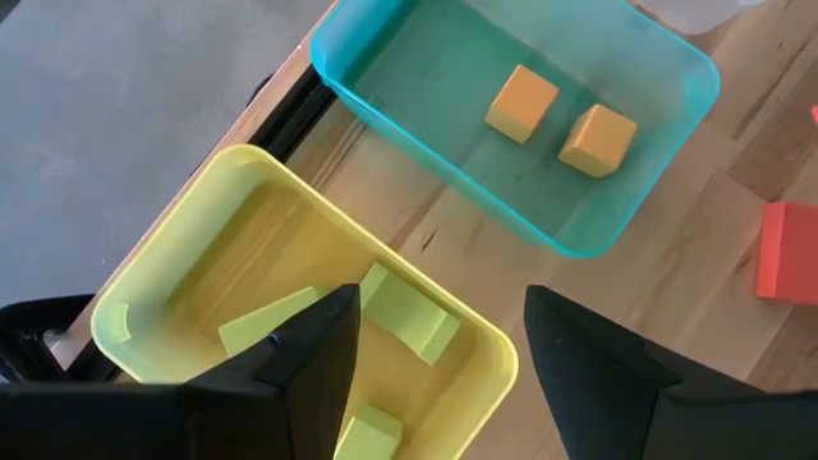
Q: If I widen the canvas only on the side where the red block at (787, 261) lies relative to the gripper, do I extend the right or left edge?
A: right
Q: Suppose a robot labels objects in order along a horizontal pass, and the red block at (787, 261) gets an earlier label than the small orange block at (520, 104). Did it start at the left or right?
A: right
